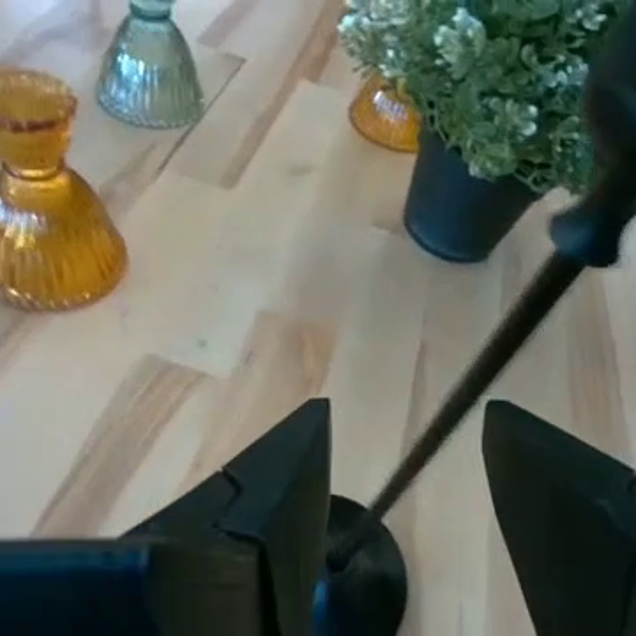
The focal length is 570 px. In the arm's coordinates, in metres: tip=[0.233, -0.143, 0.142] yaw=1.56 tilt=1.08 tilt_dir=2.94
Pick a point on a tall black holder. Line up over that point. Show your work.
Tall black holder: at (363, 585)
Spot straight below the gripper: (411, 423)
Error right in the image ~ 0.039 m (measured parallel to the ground, though from here the point appears left of the landing spot)
Error up in the image ~ 0.007 m (measured parallel to the ground, though from here the point appears below the landing spot)
Image right, in the arm's axes = (cos(yaw), sin(yaw)) = (cos(1.56), sin(1.56)) = (0.011, 1.000)
Image up, in the arm's axes = (-sin(yaw), cos(yaw)) = (-1.000, 0.011)
Move = error right * image right + error up * image up = 0.039 * (0.011, 1.000) + 0.007 * (-1.000, 0.011) = (-0.007, 0.039) m
New position = tip + move = (0.233, -0.143) + (-0.007, 0.039) = (0.226, -0.104) m
Distance to move = sqrt((-0.007)**2 + 0.039**2) = 0.040 m
Lined up before moving (within 0.02 m)? 0.040 >= 0.02, so no
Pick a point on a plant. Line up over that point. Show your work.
Plant: at (484, 59)
Spot straight below the gripper: (411, 423)
Error right in the image ~ 0.041 m
Error up in the image ~ 0.170 m
Image right, in the arm's axes = (cos(yaw), sin(yaw)) = (cos(1.56), sin(1.56)) = (0.011, 1.000)
Image up, in the arm's axes = (-sin(yaw), cos(yaw)) = (-1.000, 0.011)
Move = error right * image right + error up * image up = 0.041 * (0.011, 1.000) + 0.170 * (-1.000, 0.011) = (-0.170, 0.043) m
New position = tip + move = (0.233, -0.143) + (-0.170, 0.043) = (0.063, -0.100) m
Distance to move = sqrt((-0.170)**2 + 0.043**2) = 0.175 m
Lined up before moving (within 0.02 m)? 0.175 >= 0.02, so no
